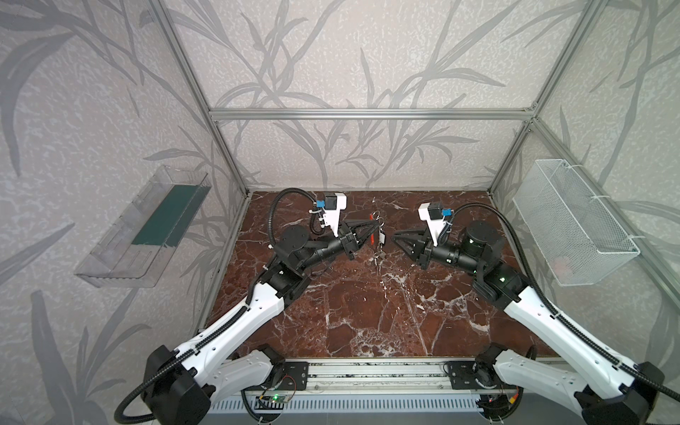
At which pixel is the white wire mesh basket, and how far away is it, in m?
(586, 245), 0.628 m
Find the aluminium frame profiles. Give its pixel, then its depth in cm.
(615, 214), 66.2 cm
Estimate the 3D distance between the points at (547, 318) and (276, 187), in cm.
114.2
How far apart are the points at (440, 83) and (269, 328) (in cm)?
100.9
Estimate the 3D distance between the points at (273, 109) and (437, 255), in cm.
79.1
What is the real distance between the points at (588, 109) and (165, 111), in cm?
126.6
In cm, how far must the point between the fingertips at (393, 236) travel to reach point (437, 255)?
11.6
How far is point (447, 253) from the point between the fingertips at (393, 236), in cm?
13.3
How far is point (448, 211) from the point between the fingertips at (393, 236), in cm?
15.2
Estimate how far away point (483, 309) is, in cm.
88.1
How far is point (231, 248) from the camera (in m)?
1.065
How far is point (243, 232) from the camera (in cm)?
109.1
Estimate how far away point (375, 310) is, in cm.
87.9
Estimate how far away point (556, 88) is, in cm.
88.5
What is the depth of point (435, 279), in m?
0.952
